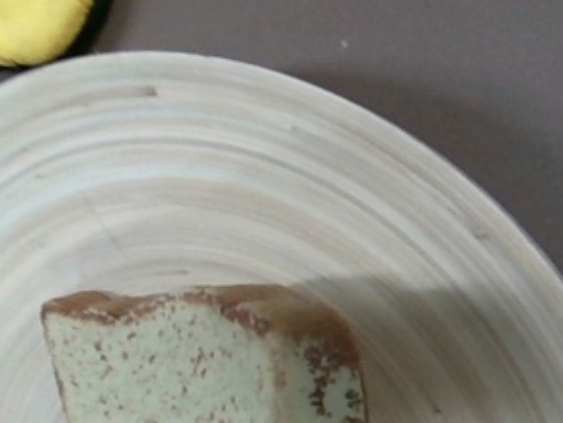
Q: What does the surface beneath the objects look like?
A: It is a plain, greyish-brown surface.
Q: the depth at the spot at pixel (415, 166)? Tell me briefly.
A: Maybe 18.5 cm.
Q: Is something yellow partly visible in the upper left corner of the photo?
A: Yes, it is.
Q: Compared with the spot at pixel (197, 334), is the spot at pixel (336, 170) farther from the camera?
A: Yep.
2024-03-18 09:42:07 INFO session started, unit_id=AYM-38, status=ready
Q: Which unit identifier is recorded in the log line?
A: The recorded unit identifier is AYM-38.
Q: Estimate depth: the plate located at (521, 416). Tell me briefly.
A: Approximately 19.3 cm.
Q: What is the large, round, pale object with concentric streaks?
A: A plate
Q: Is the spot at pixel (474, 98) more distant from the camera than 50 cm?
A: Nope.
